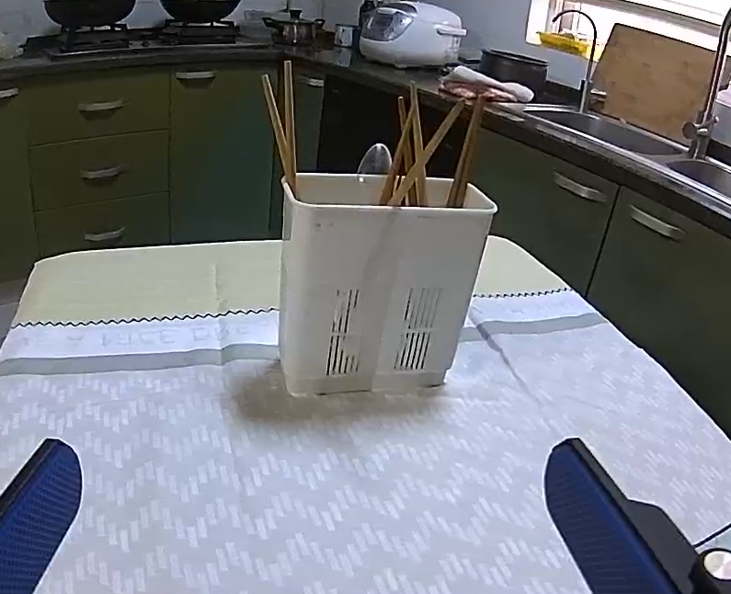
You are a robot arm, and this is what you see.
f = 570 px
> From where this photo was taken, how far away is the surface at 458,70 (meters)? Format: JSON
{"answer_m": 1.27}
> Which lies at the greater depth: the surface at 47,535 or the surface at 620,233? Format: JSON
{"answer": "surface at 620,233"}
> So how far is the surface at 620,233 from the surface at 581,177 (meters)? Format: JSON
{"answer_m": 0.13}
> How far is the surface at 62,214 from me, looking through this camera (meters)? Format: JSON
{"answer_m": 1.64}
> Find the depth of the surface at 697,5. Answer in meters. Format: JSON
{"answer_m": 1.24}
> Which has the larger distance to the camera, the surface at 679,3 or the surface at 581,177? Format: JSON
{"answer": "surface at 679,3"}
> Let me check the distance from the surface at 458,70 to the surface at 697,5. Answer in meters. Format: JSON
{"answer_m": 0.77}
